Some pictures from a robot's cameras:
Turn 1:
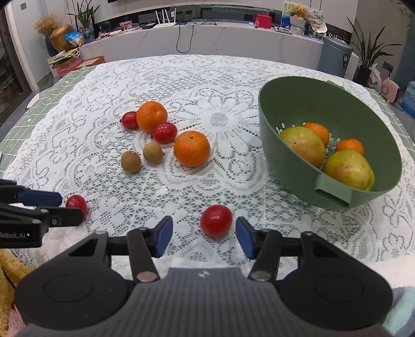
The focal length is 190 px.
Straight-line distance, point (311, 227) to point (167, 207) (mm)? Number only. 163
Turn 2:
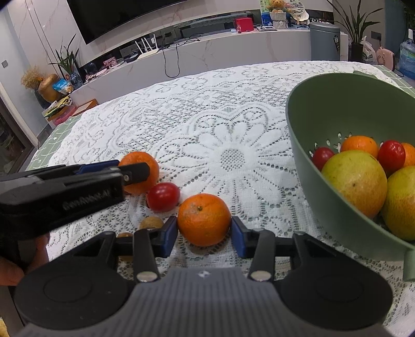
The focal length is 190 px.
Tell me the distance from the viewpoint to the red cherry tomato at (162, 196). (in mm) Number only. 186
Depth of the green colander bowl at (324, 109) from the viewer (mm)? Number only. 175
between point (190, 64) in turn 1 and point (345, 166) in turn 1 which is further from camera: point (190, 64) in turn 1
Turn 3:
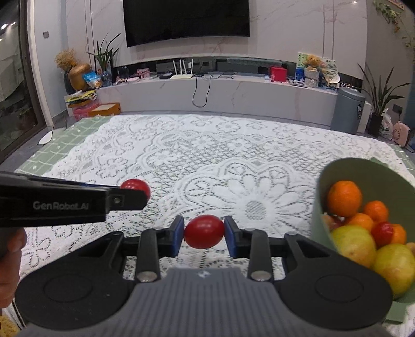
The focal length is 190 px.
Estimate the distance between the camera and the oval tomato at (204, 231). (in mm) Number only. 133
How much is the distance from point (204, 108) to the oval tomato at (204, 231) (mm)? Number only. 1684
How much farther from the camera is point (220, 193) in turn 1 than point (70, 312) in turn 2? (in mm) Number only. 188
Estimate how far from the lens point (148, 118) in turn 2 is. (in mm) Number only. 350
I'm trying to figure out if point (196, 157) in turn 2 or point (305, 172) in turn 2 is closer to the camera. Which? point (305, 172) in turn 2
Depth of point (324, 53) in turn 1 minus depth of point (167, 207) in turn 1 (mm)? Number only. 901
